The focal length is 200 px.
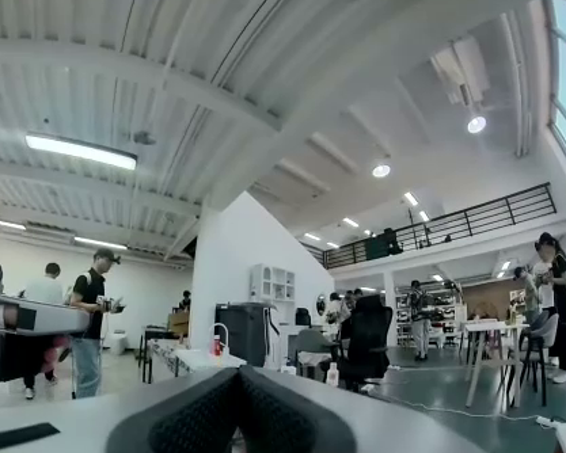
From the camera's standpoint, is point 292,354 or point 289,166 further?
point 289,166

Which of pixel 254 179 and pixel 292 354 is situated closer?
pixel 254 179

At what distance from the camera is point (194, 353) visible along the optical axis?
5.478 ft

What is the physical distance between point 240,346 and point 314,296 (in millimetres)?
3148

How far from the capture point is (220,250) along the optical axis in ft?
8.62

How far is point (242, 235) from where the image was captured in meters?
3.83

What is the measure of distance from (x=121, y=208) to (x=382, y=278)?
7238 mm

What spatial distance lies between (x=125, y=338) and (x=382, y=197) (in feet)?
27.49

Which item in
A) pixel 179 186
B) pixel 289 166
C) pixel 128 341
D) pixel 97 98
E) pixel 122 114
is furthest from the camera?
pixel 289 166

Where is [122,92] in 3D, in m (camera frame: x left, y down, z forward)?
(1.233, -1.190, 1.279)

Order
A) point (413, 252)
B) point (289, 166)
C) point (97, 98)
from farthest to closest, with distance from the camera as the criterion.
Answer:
point (289, 166) → point (413, 252) → point (97, 98)

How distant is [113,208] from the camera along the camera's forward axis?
9.164ft

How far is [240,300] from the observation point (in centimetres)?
333.1

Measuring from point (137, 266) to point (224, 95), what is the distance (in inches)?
182.51

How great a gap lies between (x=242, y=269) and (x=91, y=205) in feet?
9.64

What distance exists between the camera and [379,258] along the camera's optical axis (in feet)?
21.59

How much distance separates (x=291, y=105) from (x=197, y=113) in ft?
2.62

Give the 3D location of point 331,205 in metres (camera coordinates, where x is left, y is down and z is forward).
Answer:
(-1.848, -0.809, 7.963)

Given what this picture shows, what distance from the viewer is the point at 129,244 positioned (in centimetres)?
392.4

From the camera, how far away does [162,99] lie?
4.751ft

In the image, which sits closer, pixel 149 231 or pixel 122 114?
pixel 122 114

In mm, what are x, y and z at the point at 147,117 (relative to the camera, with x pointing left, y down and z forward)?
(1168, -1059, 1557)

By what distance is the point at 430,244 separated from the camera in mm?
5723
